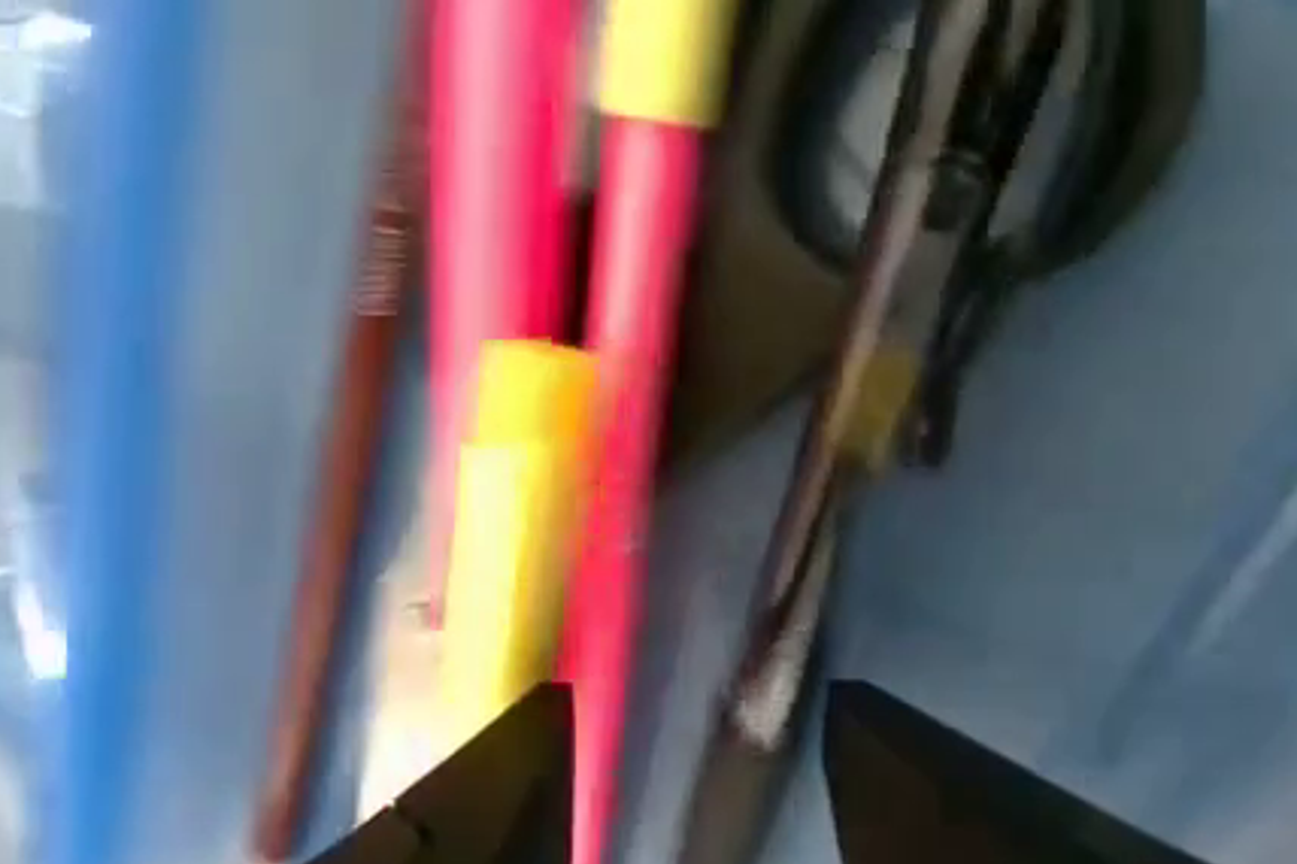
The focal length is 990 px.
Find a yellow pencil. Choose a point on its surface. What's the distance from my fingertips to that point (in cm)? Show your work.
Where the fingertips would meet: pixel (700, 718), depth: about 10.9 cm
Yellow pencil: pixel (510, 516), depth: about 9.6 cm
Forward = object depth - fingertip depth = 9.6 - 10.9 = -1.3 cm
Right of the fingertips: about -2.0 cm
Down from the fingertips: about -2.2 cm
Total distance = sqrt(forward^2 + right^2 + down^2) = sqrt((-1.3)^2 + (-2.0)^2 + (-2.2)^2) = 3.2 cm
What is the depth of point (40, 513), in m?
0.179
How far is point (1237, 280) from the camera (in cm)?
8.4
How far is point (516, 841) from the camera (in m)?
0.072
